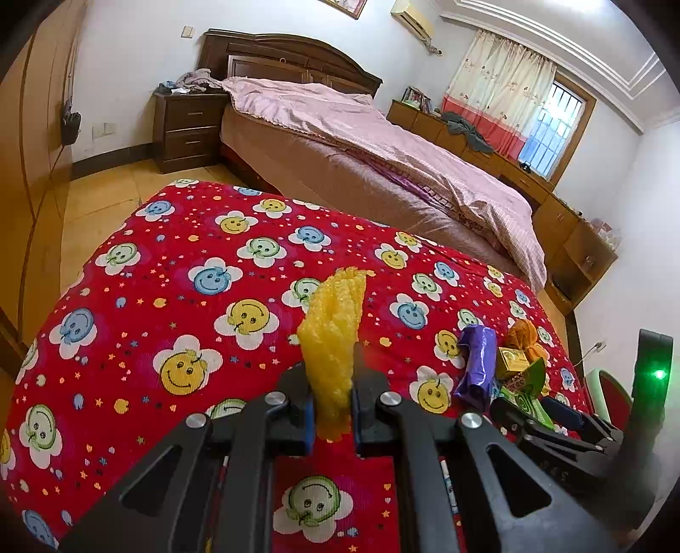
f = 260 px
<question>Estimate depth: pixel x=176, y=151. (in cm)</question>
<answer>122.6 cm.</answer>
<question>What's the camera depth reading for pixel x=462, y=316 in cm?</question>
<answer>23.7 cm.</answer>
<question>Please report the distance between the lens and pixel x=438, y=379. (in cm)</question>
<answer>17.2 cm.</answer>
<question>How distant is pixel x=176, y=151 from pixel x=438, y=379 in cm?</question>
<answer>171.8 cm.</answer>
<question>What's the spatial distance between pixel x=462, y=316 and pixel x=320, y=115 in cm?</question>
<answer>133.5 cm.</answer>
<question>I'm checking: pixel x=183, y=224 further than 9 cm from the camera? True or false?</question>
<answer>True.</answer>
<question>What is the direct line distance between pixel x=389, y=75 and pixel x=217, y=185 in cm?</question>
<answer>335.4 cm.</answer>
